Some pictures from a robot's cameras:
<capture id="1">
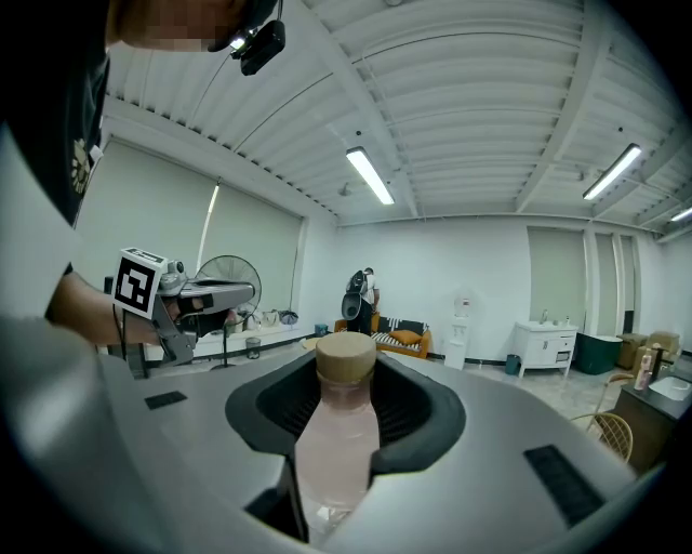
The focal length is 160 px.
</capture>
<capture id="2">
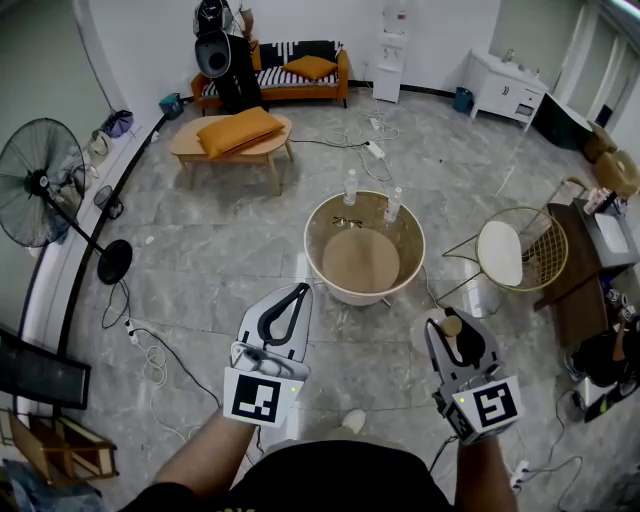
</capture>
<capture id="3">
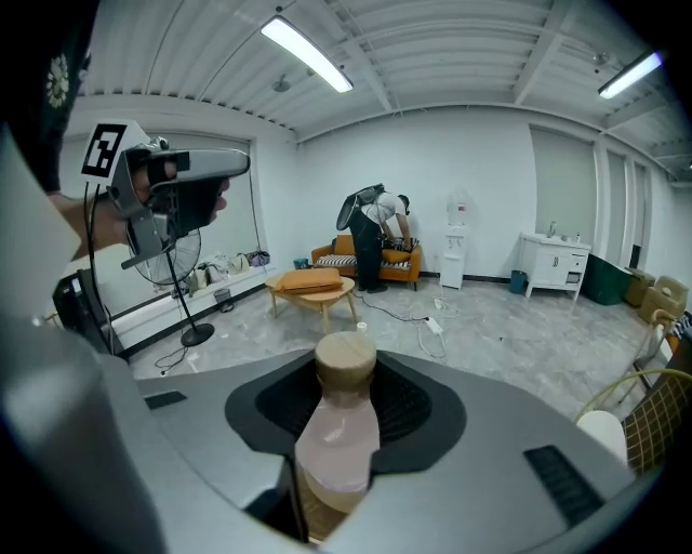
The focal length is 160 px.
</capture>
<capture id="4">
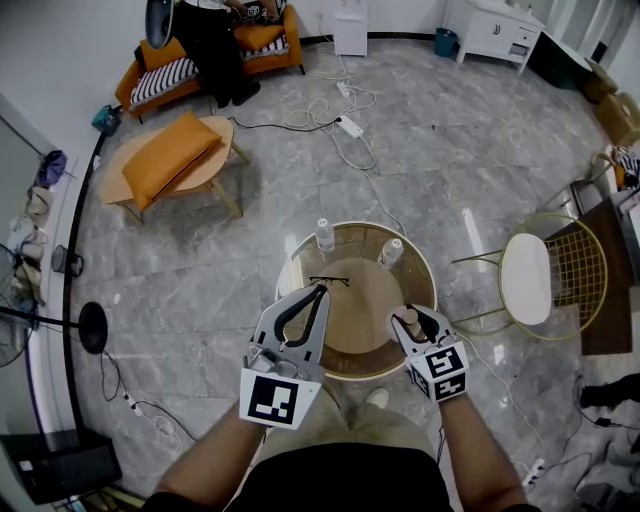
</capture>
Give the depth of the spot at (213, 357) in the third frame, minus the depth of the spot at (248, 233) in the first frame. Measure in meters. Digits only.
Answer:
-1.27
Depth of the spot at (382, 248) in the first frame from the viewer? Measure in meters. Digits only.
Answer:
3.47
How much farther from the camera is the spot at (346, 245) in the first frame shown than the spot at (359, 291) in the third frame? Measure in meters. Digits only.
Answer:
1.61
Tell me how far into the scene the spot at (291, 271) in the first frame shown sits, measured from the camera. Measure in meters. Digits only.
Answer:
3.28
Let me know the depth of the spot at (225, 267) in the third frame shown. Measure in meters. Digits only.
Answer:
2.13
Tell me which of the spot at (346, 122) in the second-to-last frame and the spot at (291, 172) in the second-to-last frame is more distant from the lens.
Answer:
spot at (291, 172) in the second-to-last frame
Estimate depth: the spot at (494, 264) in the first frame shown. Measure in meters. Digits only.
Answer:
2.33
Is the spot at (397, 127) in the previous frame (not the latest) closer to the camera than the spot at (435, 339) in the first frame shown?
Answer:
yep
